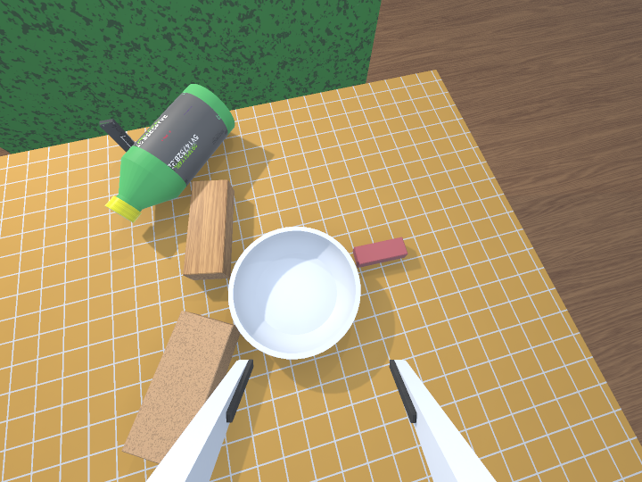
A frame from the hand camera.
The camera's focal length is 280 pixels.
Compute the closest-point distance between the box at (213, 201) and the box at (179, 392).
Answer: about 0.036 m
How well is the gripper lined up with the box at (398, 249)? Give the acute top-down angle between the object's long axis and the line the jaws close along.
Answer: about 13 degrees
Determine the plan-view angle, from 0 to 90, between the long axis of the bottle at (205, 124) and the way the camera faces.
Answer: about 27 degrees
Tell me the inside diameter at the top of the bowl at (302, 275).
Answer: about 0.119 m
